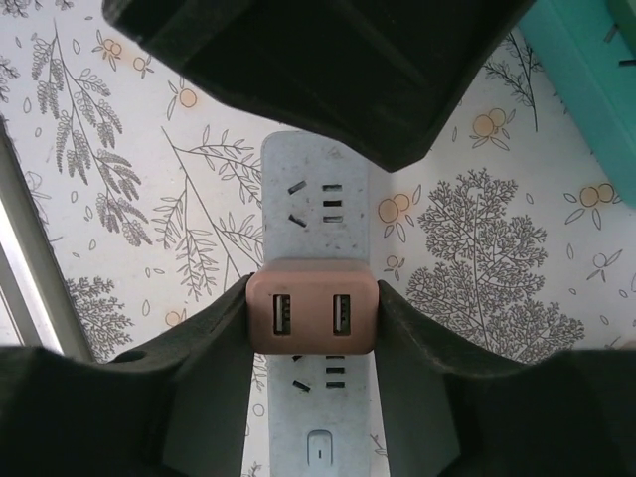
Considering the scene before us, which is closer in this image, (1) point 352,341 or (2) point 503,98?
(1) point 352,341

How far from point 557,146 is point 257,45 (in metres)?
0.171

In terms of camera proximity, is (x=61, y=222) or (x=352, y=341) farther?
(x=61, y=222)

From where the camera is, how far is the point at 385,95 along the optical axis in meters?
0.085

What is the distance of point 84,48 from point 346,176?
0.461 ft

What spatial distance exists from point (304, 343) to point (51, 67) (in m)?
0.179

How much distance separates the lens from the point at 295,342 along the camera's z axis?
4.81 inches

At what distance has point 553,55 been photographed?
166mm

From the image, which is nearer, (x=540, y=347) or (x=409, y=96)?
(x=409, y=96)

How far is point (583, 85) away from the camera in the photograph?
0.524 feet

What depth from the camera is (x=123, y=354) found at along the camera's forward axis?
7.6 centimetres

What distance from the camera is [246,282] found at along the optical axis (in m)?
0.136

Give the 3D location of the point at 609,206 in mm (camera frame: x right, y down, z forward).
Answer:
(139, -15, 186)

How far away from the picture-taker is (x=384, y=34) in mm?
71

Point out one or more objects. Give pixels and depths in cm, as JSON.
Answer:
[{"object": "pink plug", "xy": [310, 333], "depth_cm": 12.2}, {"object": "pale power strip", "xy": [312, 178], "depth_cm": 15.9}]

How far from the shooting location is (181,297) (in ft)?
0.630

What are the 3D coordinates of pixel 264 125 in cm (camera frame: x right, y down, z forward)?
(-2.6, -5.3, 18.5)

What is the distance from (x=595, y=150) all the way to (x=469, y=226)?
0.217 feet
